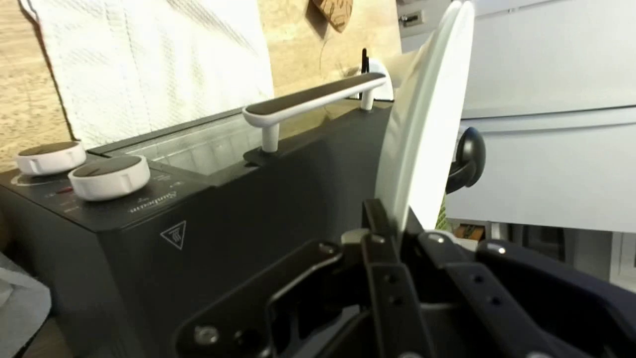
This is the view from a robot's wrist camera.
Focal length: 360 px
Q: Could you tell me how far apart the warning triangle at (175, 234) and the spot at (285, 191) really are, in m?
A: Roughly 0.093 metres.
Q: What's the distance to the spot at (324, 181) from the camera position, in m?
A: Looks like 0.315 metres.
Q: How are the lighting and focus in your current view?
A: The scene is lit well enough to make out, but the image is a bit soft, with bright pale areas and dark shadowy ones.
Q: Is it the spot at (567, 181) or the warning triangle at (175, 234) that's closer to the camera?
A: The closer one is the warning triangle at (175, 234).
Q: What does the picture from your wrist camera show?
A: A black Sunbeam toaster oven with white knobs and a bar handle sits on a wooden surface beside a white cloth, with a white plate upright in the gripper and white cabinets or appliances beyond.
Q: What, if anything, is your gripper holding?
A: It is holding a white plate by its edge.
